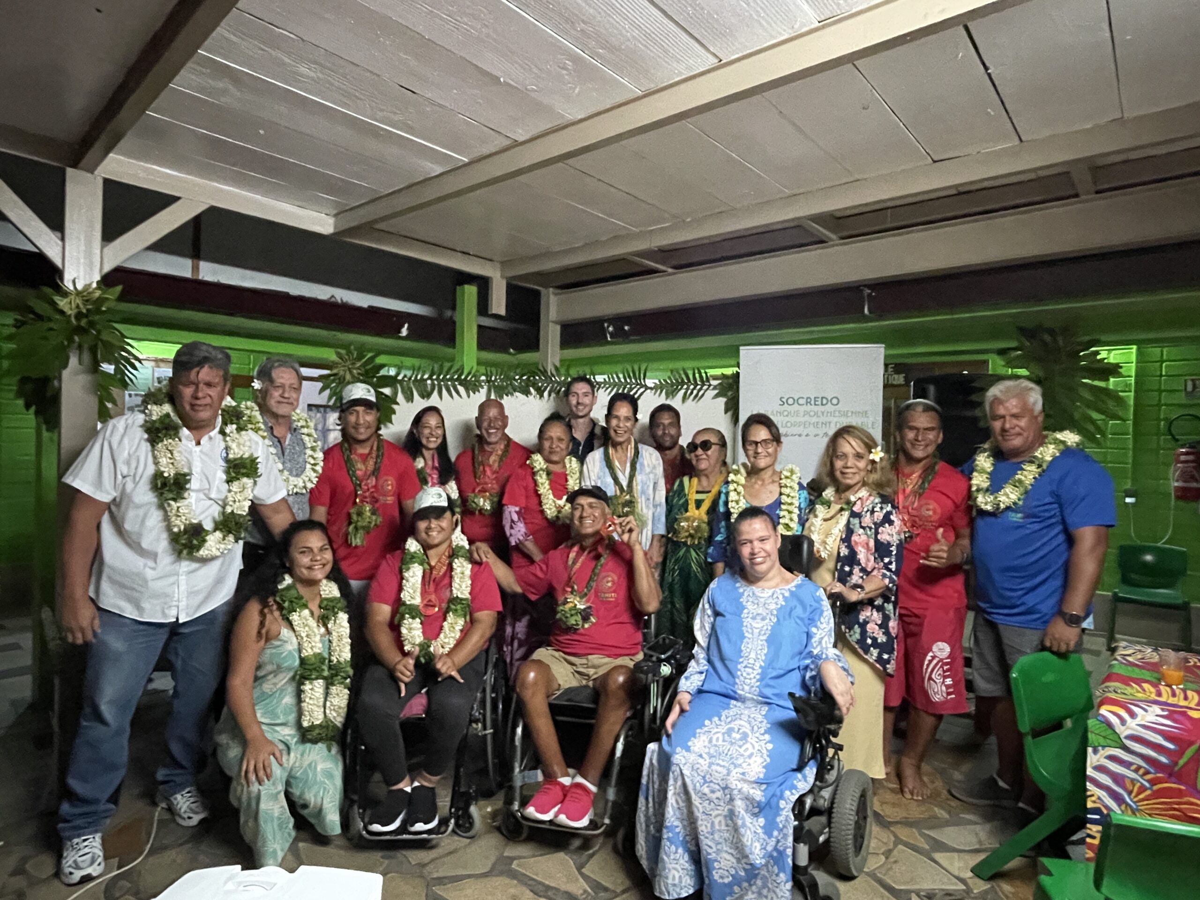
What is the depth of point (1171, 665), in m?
2.285
